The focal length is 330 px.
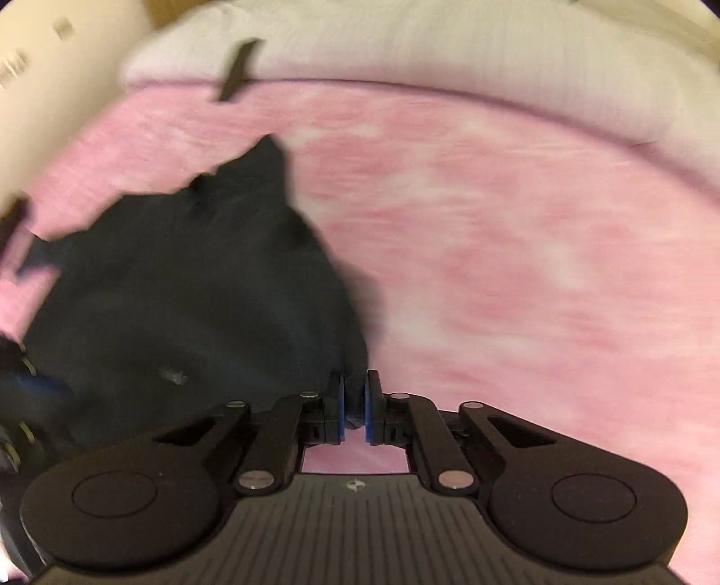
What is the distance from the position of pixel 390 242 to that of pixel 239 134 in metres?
0.34

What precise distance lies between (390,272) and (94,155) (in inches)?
31.92

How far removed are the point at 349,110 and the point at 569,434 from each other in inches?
19.06

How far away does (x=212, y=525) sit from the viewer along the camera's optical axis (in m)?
0.04

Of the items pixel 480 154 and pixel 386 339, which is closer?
pixel 386 339

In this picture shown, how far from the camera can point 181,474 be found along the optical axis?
53 mm

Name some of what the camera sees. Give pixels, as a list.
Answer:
- garment (189,292)

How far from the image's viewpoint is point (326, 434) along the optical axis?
0.313ft

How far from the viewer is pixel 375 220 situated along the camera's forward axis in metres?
0.32

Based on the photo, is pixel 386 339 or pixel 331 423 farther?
pixel 386 339

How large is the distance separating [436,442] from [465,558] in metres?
0.04

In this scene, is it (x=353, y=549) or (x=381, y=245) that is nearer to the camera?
(x=353, y=549)

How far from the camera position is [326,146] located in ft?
1.28

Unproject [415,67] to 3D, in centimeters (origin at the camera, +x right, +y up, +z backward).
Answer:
(9.7, 38.2, -42.1)

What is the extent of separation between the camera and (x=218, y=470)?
2.43 inches

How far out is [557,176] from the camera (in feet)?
1.03

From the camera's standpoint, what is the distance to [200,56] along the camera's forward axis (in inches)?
22.75

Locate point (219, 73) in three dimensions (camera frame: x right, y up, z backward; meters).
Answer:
(-0.317, 0.548, -0.585)
